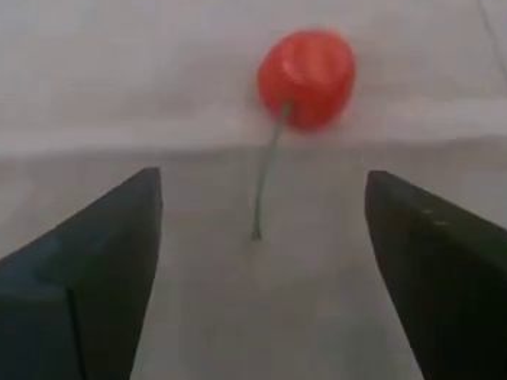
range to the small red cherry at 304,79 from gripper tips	1.2 in
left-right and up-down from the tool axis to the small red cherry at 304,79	right 0.4 in, up 1.0 in
